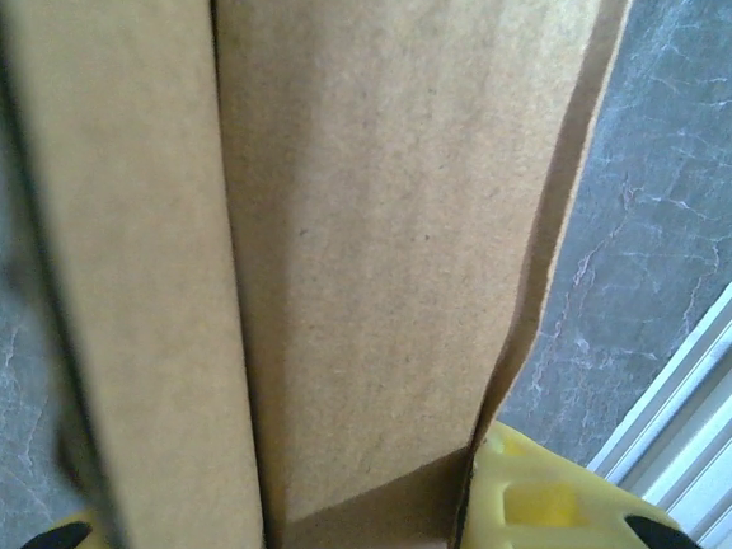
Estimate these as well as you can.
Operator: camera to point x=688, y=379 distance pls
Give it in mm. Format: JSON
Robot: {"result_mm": 262}
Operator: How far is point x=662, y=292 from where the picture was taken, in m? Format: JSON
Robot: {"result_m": 0.245}
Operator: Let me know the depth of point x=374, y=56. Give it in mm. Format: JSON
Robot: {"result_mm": 47}
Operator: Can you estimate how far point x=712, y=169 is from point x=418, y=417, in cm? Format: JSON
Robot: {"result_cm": 22.3}
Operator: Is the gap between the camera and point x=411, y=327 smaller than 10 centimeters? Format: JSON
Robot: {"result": true}
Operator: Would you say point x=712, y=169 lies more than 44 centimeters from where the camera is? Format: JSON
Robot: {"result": false}
